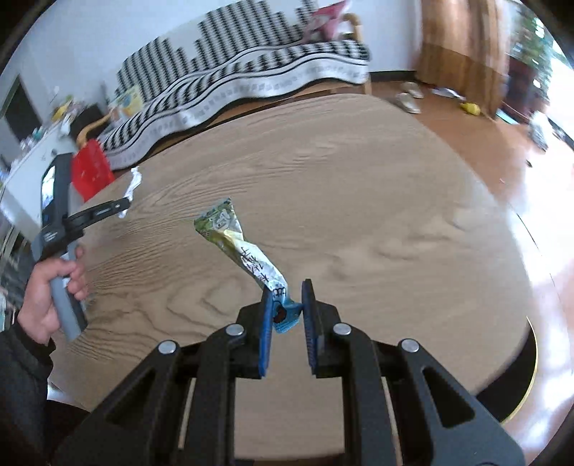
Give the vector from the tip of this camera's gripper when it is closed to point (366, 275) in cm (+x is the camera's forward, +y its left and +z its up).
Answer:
(4.2, -6.3, 0.3)

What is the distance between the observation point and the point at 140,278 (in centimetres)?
22.8

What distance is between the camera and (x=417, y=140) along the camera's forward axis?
254mm

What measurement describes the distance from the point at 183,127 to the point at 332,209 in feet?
3.15

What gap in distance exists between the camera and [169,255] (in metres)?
0.24

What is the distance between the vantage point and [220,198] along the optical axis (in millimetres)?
272

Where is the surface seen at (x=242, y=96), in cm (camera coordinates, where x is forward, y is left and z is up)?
(81.8, 20.3, 60.9)

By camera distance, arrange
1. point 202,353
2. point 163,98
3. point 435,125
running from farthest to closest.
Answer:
point 435,125
point 163,98
point 202,353

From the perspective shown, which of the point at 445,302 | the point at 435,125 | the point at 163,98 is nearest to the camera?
the point at 445,302

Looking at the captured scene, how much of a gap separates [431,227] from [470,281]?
0.07 meters

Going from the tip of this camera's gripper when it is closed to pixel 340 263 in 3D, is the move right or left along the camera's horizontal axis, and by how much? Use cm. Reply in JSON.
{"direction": "right", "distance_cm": 4.3}

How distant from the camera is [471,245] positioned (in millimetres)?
155

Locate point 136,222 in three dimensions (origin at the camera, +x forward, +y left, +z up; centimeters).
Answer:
(30.1, 25.2, 2.0)

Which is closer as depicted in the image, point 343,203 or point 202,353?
point 202,353

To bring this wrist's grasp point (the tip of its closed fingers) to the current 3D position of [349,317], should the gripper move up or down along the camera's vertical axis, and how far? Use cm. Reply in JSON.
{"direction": "down", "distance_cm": 2.7}

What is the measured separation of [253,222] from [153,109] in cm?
104.3

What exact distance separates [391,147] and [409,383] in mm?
281

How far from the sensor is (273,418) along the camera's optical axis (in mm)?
120

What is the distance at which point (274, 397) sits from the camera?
13.1cm

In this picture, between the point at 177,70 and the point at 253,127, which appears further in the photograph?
the point at 177,70

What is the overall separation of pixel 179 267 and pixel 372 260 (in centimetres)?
19.8

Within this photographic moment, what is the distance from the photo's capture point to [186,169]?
34.8 centimetres

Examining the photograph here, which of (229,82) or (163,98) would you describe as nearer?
(229,82)

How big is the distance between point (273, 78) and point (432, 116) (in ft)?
3.27

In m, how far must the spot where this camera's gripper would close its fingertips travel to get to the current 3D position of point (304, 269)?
0.06

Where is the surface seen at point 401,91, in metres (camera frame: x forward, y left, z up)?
(1.283, -0.886, 1.123)

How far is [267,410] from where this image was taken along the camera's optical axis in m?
0.12
